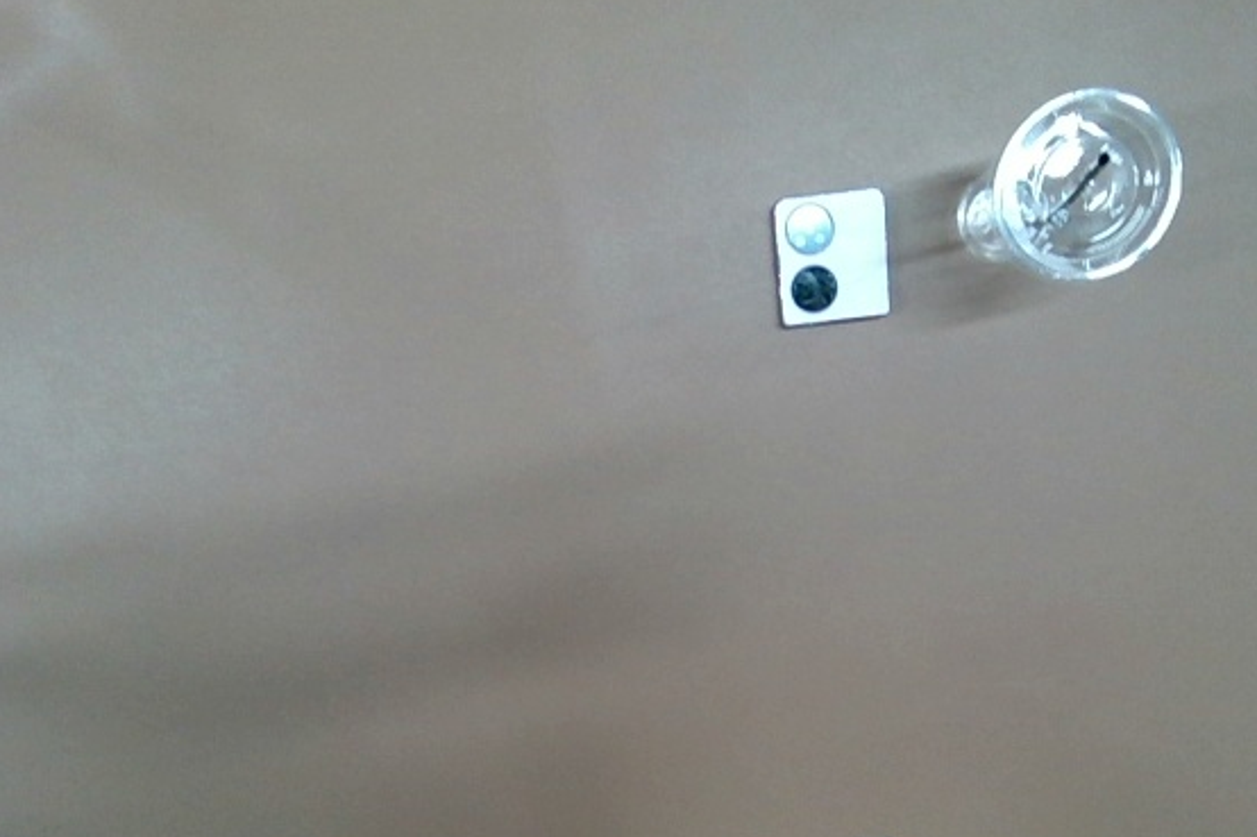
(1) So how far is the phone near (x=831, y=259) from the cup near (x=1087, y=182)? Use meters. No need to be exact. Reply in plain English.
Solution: The phone near (x=831, y=259) and the cup near (x=1087, y=182) are 0.19 meters apart.
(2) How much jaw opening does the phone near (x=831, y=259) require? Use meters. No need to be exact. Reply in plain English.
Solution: The real width of the phone near (x=831, y=259) is roughly 0.08 meters.
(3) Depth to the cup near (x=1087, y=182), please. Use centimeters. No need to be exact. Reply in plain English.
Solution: The z-distance from the camera to the cup near (x=1087, y=182) is 46 centimeters.
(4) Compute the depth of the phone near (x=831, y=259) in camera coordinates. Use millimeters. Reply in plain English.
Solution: The distance from the camera to the phone near (x=831, y=259) is 616 millimeters.
